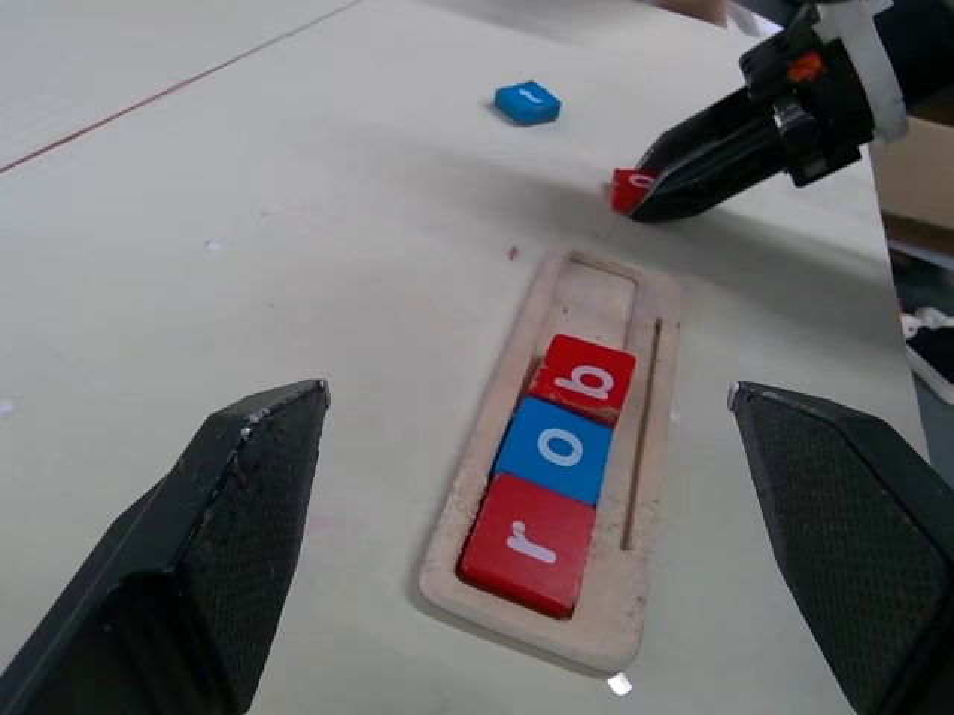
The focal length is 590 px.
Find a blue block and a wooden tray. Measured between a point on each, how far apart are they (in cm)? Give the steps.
Blue block: pixel (555, 447), depth ≈ 18.3 cm
Wooden tray: pixel (620, 306), depth ≈ 24.0 cm
Difference across the image ≈ 6.0 cm
Depth difference = 24.0 - 18.3 = 5.7 cm
Total distance = √(difference across the image² + depth difference²) = √(6.0² + 5.7²) = 8.3 cm
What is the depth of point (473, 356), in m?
0.207
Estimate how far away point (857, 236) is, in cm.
32.3
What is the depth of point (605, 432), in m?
0.190
